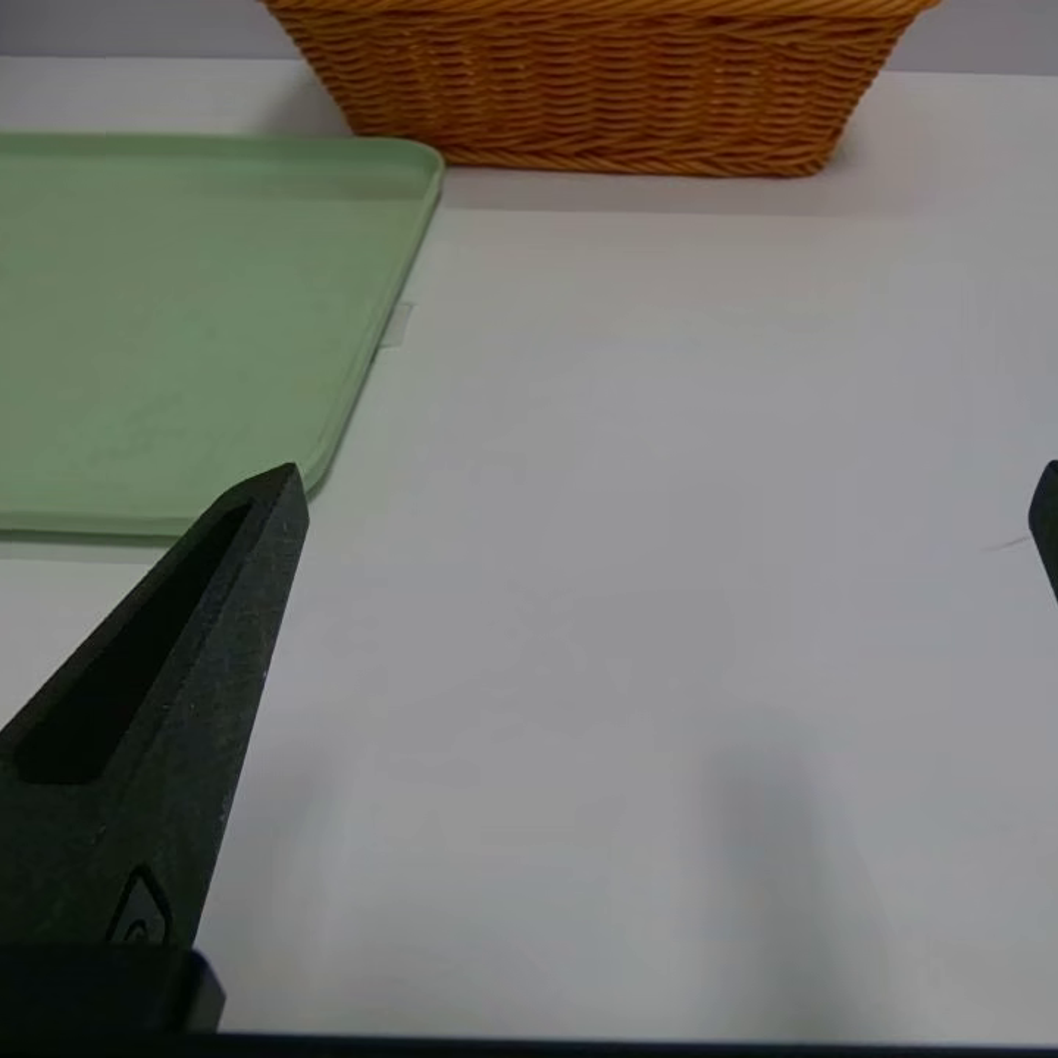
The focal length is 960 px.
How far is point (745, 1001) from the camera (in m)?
0.176
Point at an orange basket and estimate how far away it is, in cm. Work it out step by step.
Location: (598, 85)
Edges: (326, 88), (866, 88)
Apparent size = 866 − 326 = 540 px
Real size ≈ 23.8 cm
Distance = focal length × real size ÷ apparent size = 960 × 23.8 ÷ 540 = 42.3 cm
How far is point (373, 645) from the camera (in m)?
0.239
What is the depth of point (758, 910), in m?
0.189
